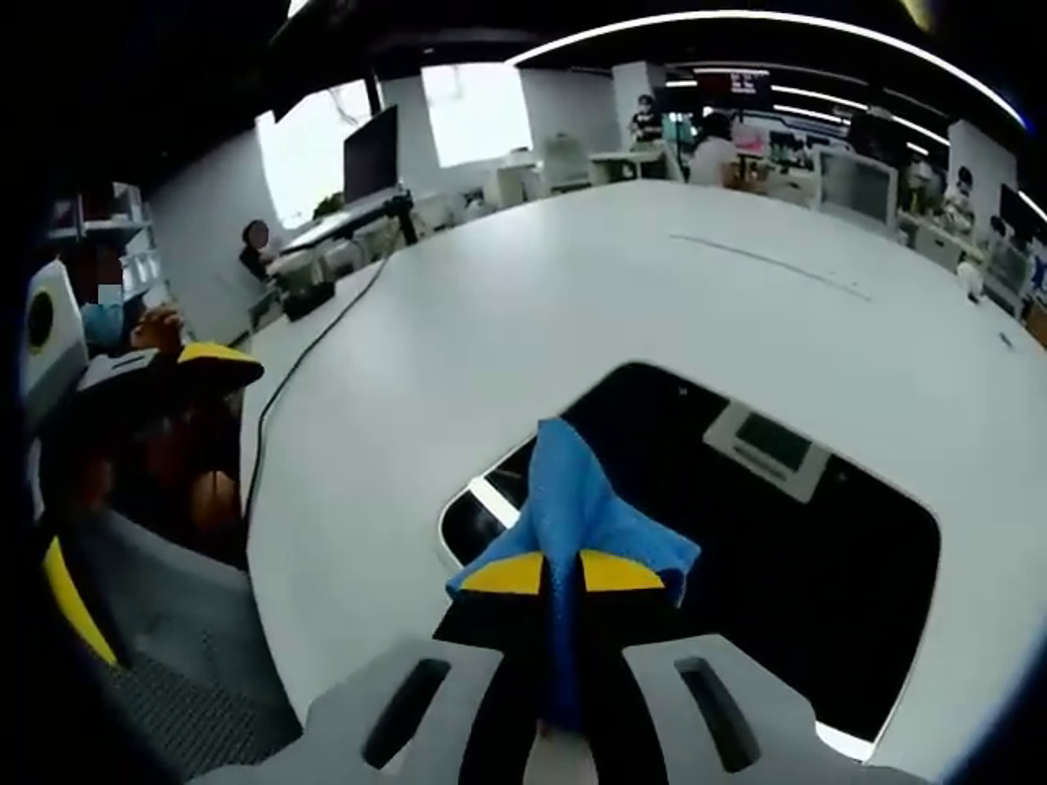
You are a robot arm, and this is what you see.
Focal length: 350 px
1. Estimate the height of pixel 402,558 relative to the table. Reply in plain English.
Measured up from the table, pixel 402,558 is at 0.0cm.
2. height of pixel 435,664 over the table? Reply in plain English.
Measured up from the table, pixel 435,664 is at 6.9cm.
